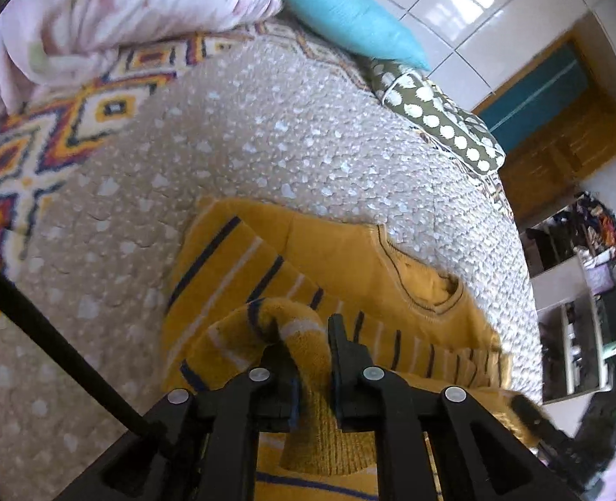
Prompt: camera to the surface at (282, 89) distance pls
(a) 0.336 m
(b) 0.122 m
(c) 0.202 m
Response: a

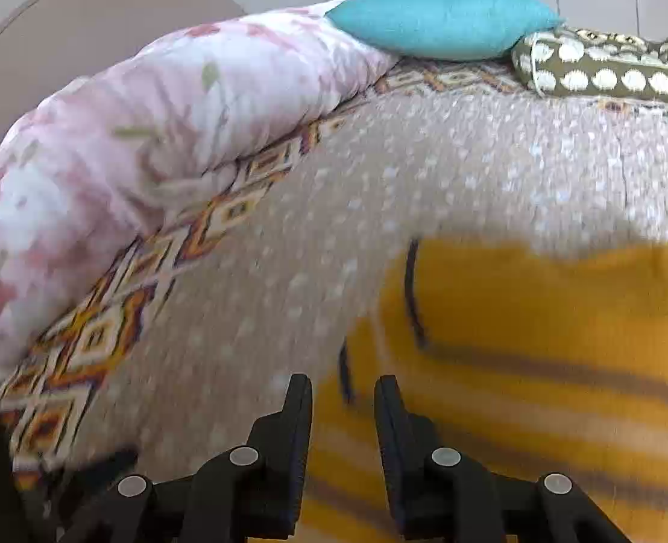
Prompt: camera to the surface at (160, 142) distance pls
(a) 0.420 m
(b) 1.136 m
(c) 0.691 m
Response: a

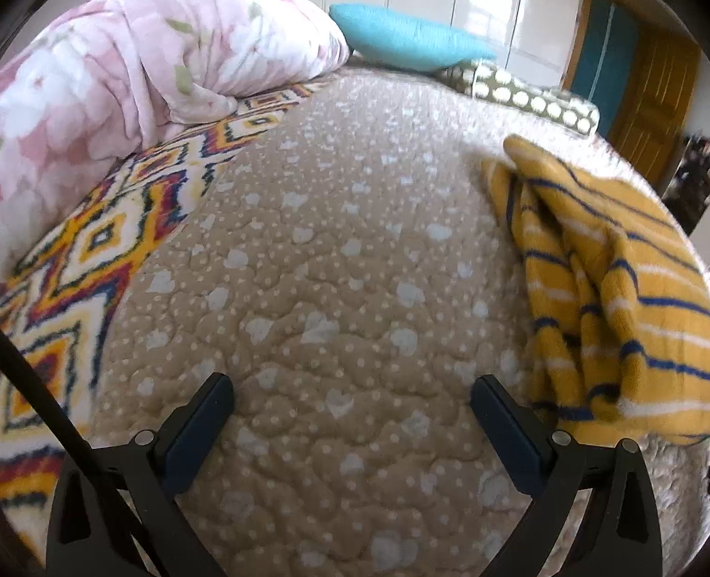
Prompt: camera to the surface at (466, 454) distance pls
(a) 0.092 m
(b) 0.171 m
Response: a

